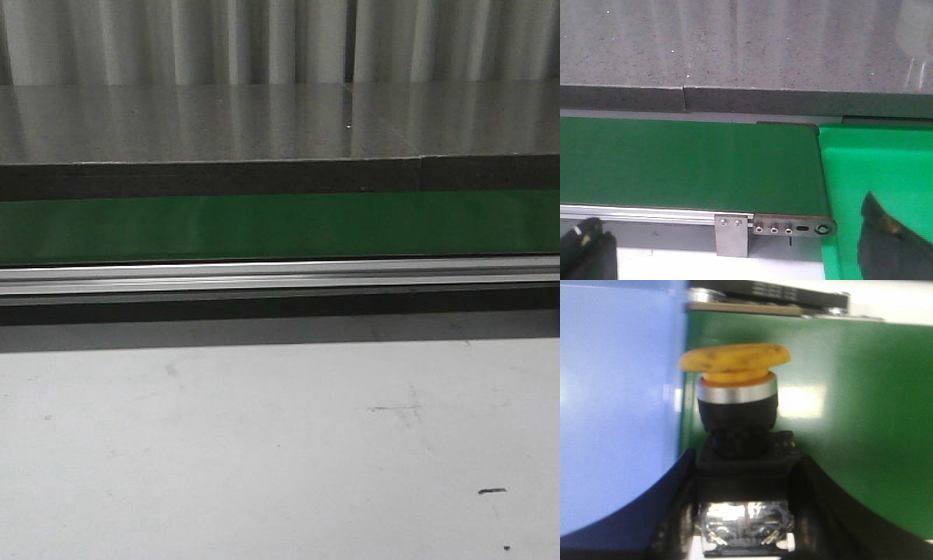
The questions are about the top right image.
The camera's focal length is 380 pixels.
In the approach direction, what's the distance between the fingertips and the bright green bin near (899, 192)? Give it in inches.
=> 13.3
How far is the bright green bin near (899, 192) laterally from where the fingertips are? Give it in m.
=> 0.215 to the right
